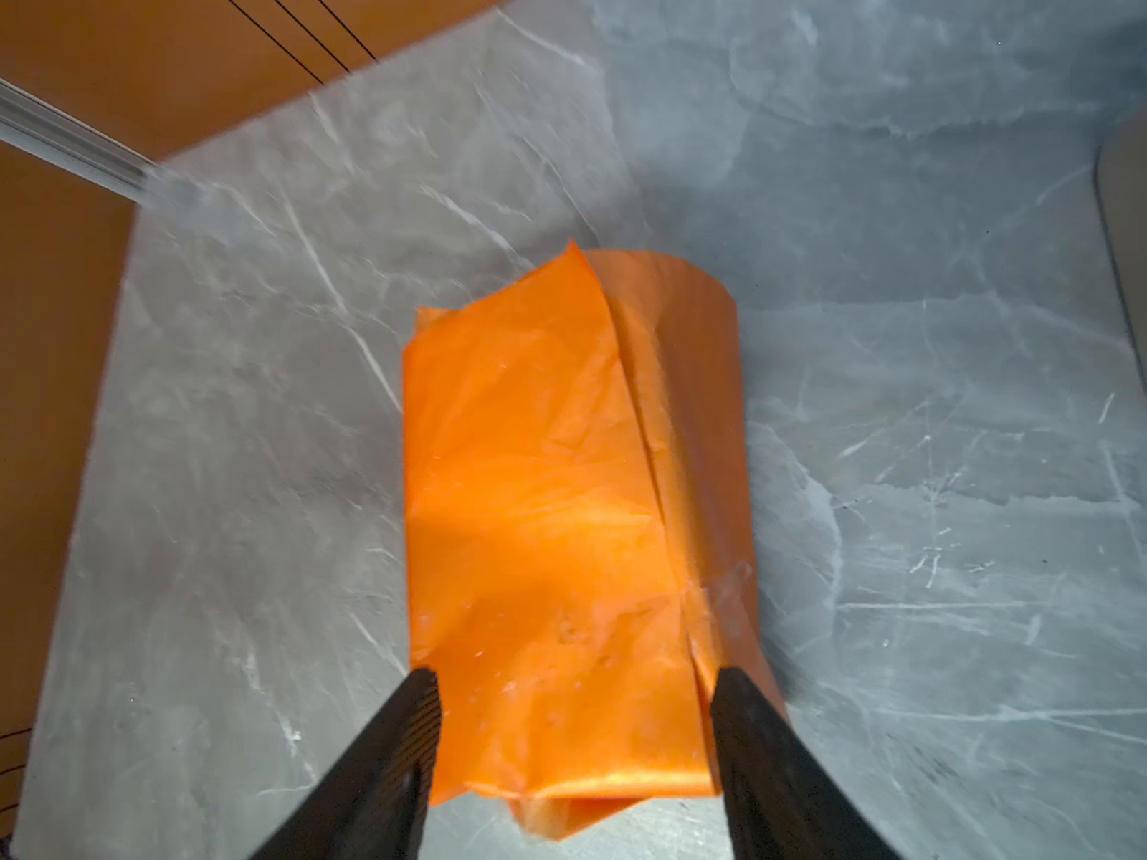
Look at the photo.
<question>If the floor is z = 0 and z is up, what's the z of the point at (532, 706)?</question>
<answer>89 millimeters</answer>
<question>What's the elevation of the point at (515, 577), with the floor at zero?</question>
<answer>85 millimeters</answer>
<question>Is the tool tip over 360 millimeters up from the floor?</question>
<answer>no</answer>
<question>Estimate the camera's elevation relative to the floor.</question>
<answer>252 millimeters</answer>
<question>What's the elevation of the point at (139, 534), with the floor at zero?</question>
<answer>0 millimeters</answer>
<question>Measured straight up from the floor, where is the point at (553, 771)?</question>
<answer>93 millimeters</answer>
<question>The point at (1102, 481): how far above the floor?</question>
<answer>0 millimeters</answer>
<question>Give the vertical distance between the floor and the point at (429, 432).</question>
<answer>85 millimeters</answer>
